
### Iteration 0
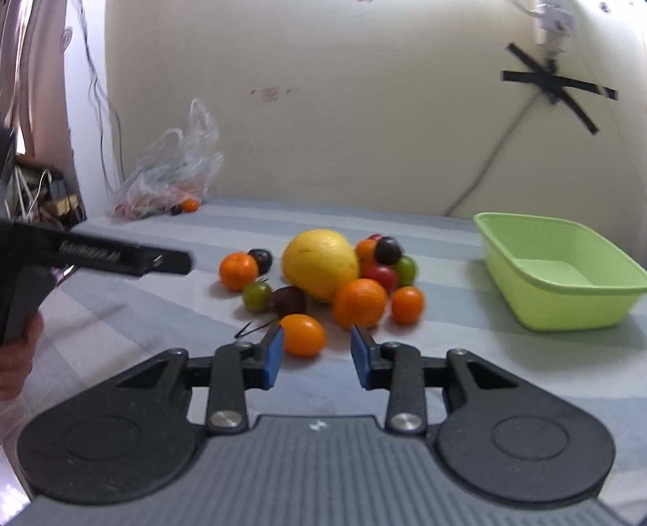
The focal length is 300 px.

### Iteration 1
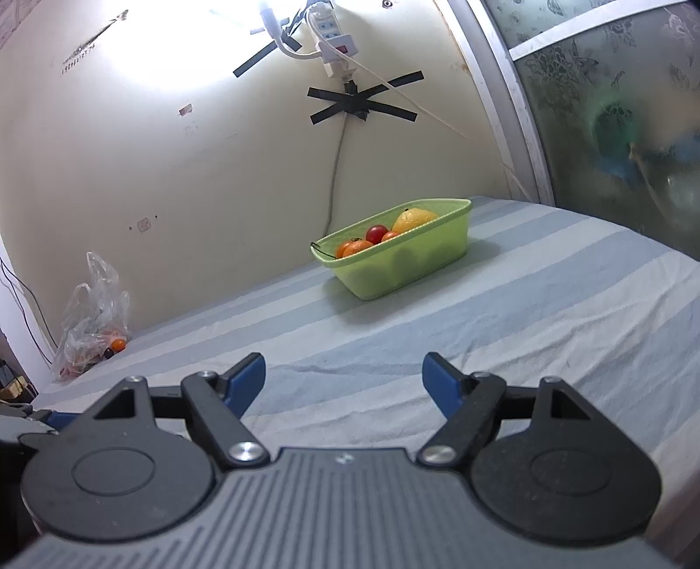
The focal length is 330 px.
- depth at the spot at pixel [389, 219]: 45.4 cm
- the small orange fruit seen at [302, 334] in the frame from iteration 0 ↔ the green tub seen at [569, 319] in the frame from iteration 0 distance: 20.8 cm
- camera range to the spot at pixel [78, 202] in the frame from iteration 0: 64.4 cm
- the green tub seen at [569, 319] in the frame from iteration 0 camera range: 18.2 cm
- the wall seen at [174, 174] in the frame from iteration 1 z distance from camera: 56.3 cm
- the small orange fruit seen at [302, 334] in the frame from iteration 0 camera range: 19.5 cm
